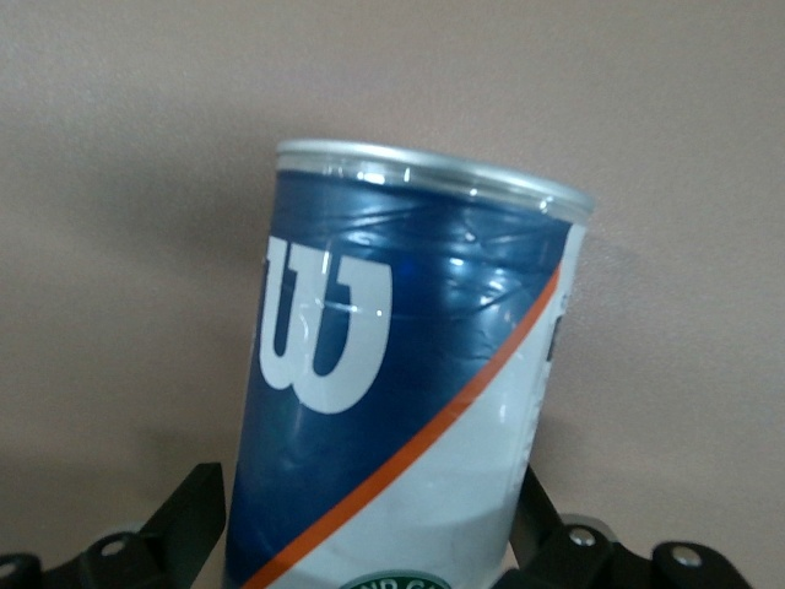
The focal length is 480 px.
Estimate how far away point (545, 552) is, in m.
0.098
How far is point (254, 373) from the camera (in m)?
0.110
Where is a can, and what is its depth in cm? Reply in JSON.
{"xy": [418, 275], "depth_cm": 8.9}
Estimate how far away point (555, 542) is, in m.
0.102
